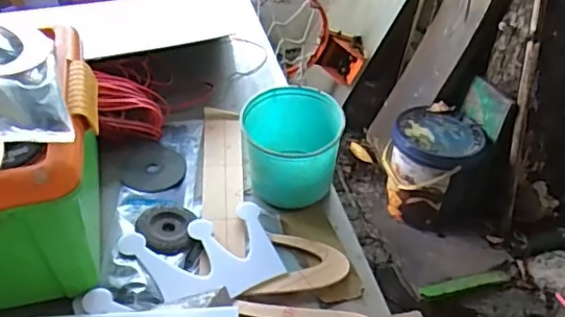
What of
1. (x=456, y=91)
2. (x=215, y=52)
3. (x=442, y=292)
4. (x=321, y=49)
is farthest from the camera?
(x=321, y=49)

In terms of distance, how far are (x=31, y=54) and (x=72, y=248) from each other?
0.207 meters

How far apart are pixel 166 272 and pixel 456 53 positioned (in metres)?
1.071

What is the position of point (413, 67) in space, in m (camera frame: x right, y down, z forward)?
(0.359, -0.250, 1.647)

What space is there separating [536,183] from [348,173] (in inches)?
19.49

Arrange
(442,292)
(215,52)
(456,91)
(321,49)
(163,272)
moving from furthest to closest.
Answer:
(321,49)
(456,91)
(442,292)
(215,52)
(163,272)

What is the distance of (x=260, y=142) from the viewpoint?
2.506 feet

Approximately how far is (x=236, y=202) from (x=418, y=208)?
2.837 feet

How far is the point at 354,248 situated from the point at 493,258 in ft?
2.914

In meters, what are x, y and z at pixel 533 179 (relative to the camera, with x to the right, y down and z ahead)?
(0.650, 0.055, 1.558)

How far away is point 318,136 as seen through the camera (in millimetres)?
760

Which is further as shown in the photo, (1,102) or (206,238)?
(206,238)

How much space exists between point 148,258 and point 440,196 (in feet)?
3.146

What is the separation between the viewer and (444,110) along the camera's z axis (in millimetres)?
1538

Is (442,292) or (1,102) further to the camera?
(442,292)

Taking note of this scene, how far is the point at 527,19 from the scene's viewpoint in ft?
4.440

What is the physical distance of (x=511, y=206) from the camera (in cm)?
150.9

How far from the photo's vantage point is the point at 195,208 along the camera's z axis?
2.472 feet

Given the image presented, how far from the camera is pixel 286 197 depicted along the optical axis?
2.438 ft

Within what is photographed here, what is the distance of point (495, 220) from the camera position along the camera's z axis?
1511 mm

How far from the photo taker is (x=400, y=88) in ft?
5.504

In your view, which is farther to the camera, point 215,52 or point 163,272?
point 215,52

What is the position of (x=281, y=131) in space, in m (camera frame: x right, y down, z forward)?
(-0.001, -0.035, 0.782)
